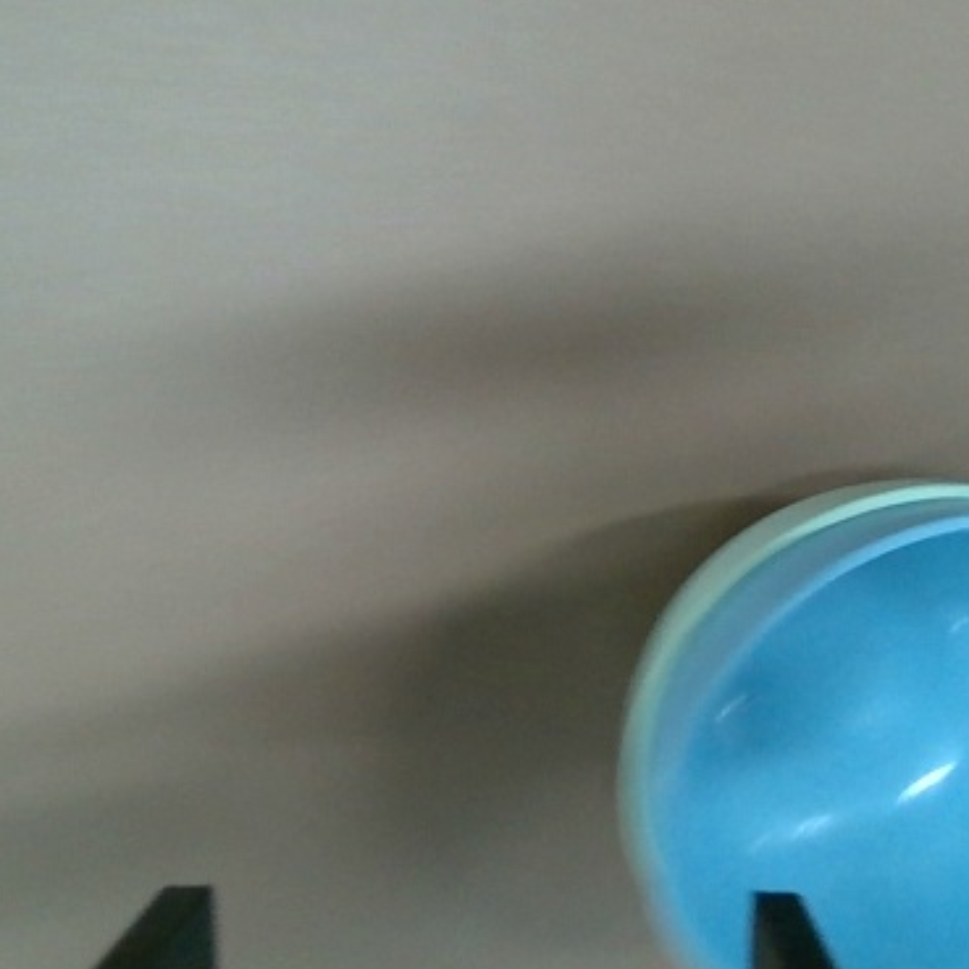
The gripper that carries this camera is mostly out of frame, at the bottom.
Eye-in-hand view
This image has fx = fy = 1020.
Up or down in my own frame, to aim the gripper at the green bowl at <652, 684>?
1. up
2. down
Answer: 1.
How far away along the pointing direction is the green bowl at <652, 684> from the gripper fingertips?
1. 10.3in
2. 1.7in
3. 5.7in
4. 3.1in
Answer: 4.
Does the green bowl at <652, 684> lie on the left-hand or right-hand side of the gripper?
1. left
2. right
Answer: 2.
